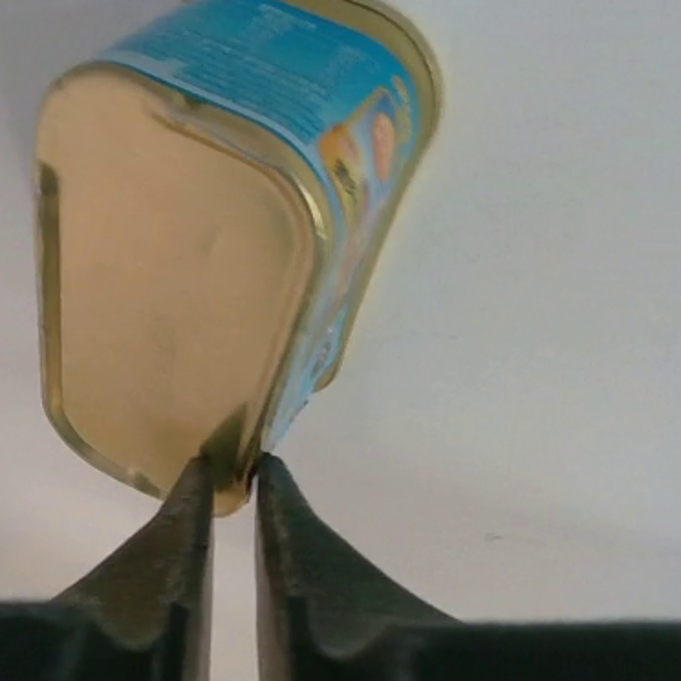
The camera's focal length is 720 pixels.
Input: how much further forward from the fingertips to the gold tin at [226, 158]
Use millimeters.
Output: 5 millimeters
